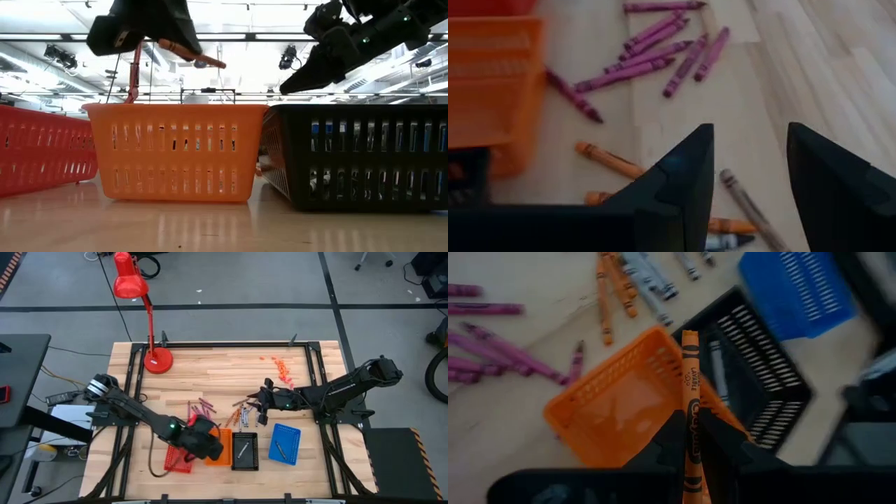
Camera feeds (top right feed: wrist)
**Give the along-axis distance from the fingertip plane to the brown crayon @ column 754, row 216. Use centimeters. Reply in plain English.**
Along where the gripper points, the separation between its tips and the brown crayon @ column 754, row 216 is 8.1 cm.

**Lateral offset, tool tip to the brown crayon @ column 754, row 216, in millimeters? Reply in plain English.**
The lateral move that lines the hand up with the brown crayon @ column 754, row 216 is 13 mm to the right.

